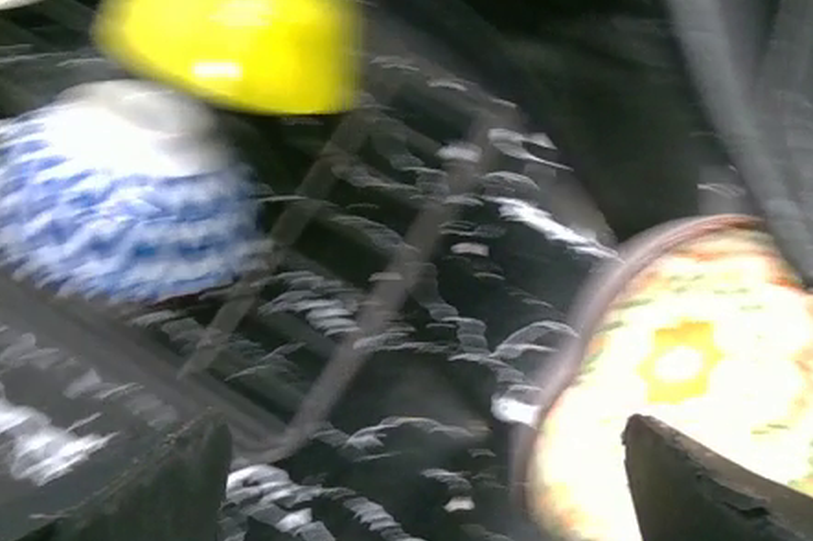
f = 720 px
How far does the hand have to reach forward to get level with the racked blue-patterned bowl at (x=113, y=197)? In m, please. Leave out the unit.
0.140
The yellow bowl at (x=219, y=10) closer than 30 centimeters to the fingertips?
Yes.
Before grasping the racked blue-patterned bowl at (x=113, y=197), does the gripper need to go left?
Yes.
